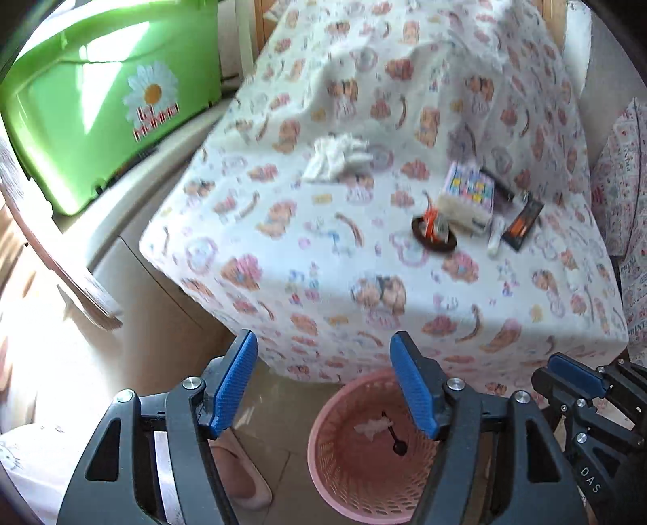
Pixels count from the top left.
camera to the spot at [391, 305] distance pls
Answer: 15.7 centimetres
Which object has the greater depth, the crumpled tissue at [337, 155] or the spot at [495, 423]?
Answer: the crumpled tissue at [337, 155]
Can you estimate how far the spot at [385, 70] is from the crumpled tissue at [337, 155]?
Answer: 12.6 centimetres
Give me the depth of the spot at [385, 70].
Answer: 20.7 centimetres
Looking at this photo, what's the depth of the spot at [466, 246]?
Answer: 18.6 centimetres
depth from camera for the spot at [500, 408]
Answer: 5.9 centimetres
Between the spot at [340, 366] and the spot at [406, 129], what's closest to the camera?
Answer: the spot at [406, 129]
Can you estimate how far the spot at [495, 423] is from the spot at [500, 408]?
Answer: 0.6 centimetres
